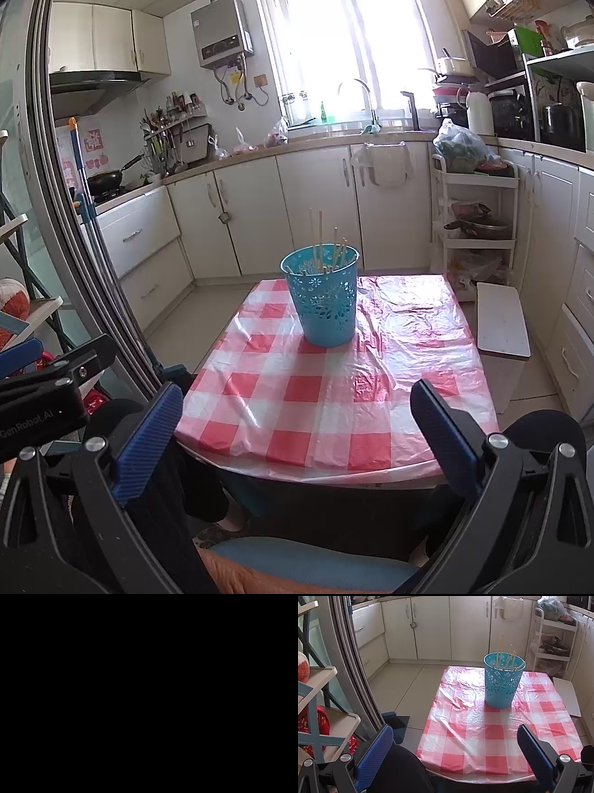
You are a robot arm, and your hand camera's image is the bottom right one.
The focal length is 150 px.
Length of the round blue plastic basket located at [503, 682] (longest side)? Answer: approx. 0.208 m
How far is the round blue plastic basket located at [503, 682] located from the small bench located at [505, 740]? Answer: approx. 0.181 m
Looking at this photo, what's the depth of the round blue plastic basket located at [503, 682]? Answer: approx. 0.465 m
